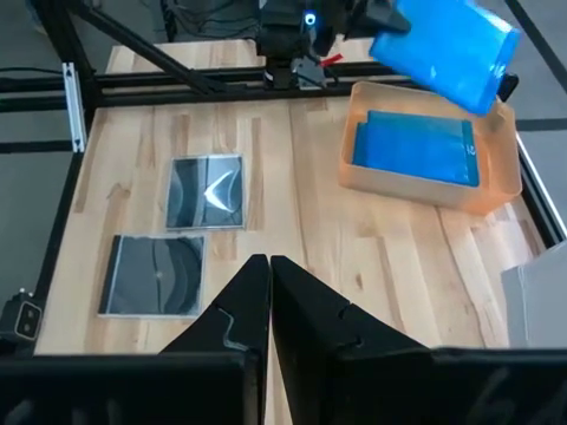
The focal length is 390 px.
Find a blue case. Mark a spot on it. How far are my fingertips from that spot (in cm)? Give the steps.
Where the fingertips would meet: at (276, 274), depth ~ 10.9 cm
Blue case: at (412, 145), depth ~ 62.2 cm
Forward = object depth - fingertip depth = 62.2 - 10.9 = 51.3 cm
Right of the fingertips ~ 27.1 cm
Down from the fingertips ~ -12.0 cm
Distance = sqrt(forward**2 + right**2 + down**2) = sqrt(51.3**2 + 27.1**2 + (-12.0)**2) = 59.2 cm
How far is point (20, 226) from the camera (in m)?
1.577
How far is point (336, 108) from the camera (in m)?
0.714
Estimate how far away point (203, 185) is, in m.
0.638
